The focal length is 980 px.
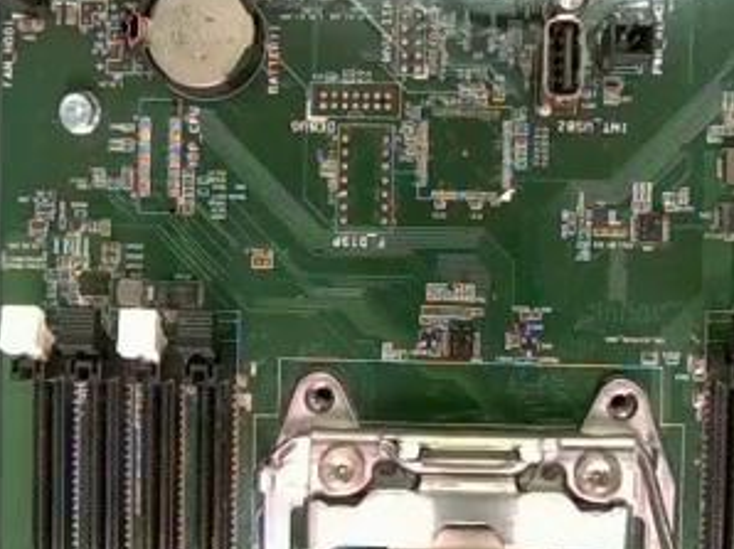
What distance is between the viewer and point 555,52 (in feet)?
0.558

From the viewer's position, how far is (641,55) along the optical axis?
0.551ft

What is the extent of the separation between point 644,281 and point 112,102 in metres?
0.105

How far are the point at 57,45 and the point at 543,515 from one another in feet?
0.411

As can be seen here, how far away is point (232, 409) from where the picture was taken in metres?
0.183

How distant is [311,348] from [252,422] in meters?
0.018

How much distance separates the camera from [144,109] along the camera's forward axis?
0.609ft

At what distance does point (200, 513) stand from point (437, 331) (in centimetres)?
5.6

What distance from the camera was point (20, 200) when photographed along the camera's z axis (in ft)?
0.616

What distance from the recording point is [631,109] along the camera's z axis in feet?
0.583

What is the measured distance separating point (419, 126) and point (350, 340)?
42mm

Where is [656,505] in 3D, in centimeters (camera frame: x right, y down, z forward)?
(5.3, 4.2, 17.4)

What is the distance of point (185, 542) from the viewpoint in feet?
0.602

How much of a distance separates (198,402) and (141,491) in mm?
20

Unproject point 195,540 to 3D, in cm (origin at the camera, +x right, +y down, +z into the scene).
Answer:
(-3.2, 5.0, 18.3)

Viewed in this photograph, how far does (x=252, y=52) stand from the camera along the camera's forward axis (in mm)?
178

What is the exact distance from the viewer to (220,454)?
0.182 m

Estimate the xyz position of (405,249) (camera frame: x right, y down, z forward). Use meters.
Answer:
(0.007, -0.004, 0.181)
